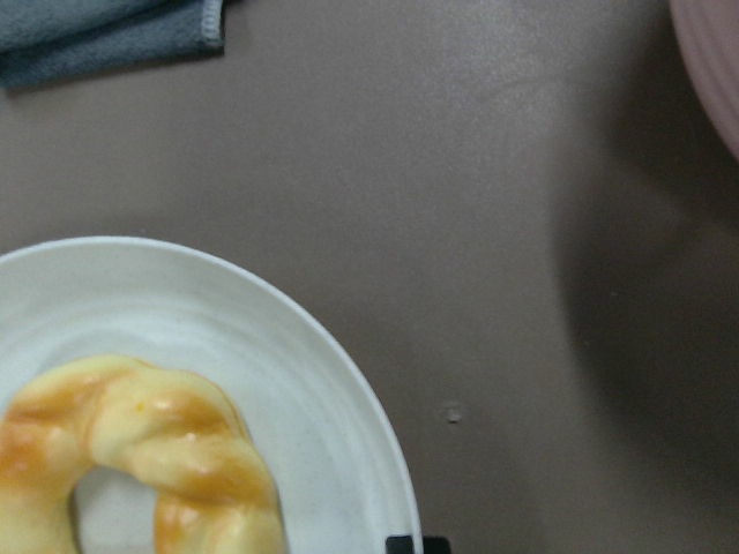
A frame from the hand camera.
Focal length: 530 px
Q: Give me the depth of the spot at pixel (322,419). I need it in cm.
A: 16.4 cm
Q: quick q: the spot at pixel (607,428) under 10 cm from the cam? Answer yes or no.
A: No
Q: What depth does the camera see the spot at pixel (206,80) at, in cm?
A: 19.2 cm
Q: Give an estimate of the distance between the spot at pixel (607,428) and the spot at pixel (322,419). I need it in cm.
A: 8.6 cm
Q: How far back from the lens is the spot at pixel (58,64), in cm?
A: 19.6 cm
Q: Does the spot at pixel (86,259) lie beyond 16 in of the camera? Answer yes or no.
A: No
